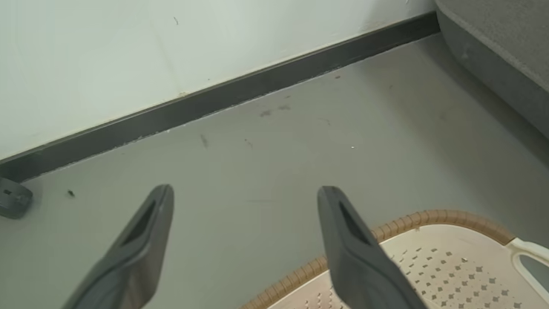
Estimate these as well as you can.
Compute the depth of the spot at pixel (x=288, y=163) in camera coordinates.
51.9 cm
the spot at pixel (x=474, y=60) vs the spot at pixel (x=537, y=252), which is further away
the spot at pixel (x=474, y=60)
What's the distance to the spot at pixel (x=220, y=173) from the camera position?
51.0 cm
